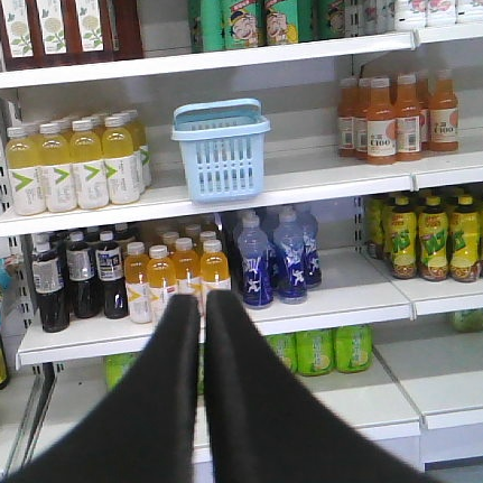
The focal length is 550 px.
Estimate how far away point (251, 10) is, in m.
1.087
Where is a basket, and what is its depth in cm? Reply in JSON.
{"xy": [221, 164], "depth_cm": 108.5}
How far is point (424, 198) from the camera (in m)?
1.323
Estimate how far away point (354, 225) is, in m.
1.566
